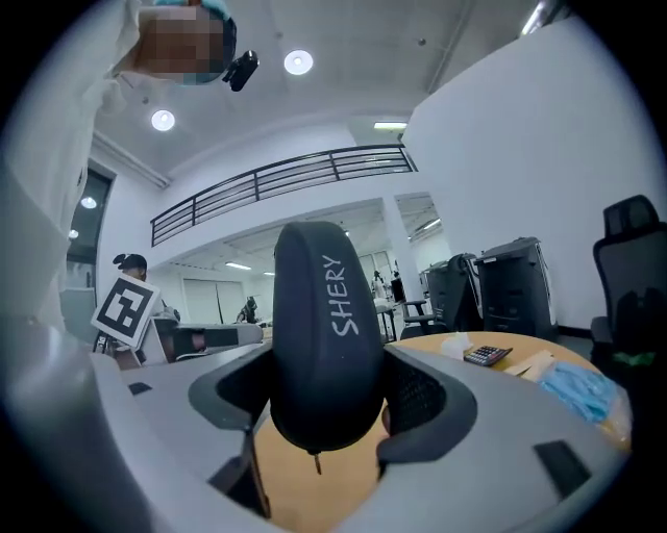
Give me the depth of the spot at (444, 136). Give it in feet. Return JSON.
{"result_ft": 5.0}

Camera-to-spot at (254, 179) range (feet)? Return JSON.
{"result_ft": 8.1}

Find the real distance, not the image one, between the spot at (322, 184) and the spot at (444, 136). Give it in feet. Return JSON.
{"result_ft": 6.4}

Please report the distance between the lens and the spot at (221, 167). Give it in feet. Return JSON.
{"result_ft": 8.2}

